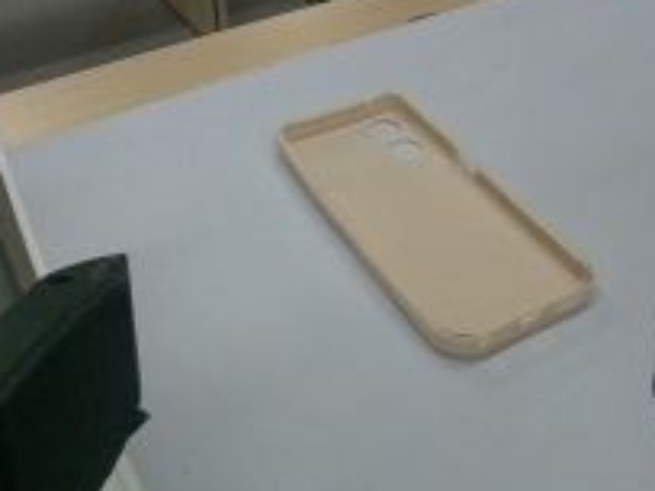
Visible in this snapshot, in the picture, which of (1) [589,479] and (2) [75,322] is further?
(1) [589,479]

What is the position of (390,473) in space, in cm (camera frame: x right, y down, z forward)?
(2.1, 7.8, 23.8)

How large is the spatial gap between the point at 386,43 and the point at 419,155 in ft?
0.415

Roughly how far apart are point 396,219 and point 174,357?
0.399ft

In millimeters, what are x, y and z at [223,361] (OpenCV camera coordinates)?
(-41, 45, 273)

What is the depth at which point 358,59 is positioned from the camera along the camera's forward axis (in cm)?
44.3

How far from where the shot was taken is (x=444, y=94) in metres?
0.413

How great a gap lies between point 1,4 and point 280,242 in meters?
2.060

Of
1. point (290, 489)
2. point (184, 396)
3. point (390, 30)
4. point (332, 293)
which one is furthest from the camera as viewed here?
point (390, 30)

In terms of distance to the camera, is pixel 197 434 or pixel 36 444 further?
pixel 197 434

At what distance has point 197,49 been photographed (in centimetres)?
49.9

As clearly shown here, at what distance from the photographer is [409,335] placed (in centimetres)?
28.1

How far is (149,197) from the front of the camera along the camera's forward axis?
34.6cm

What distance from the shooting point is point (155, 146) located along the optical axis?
1.240 feet

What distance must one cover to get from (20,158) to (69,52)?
1598 millimetres

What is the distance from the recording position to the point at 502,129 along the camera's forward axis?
1.263 feet

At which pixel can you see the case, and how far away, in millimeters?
(435, 219), 330 millimeters

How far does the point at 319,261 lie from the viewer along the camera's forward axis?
0.313m
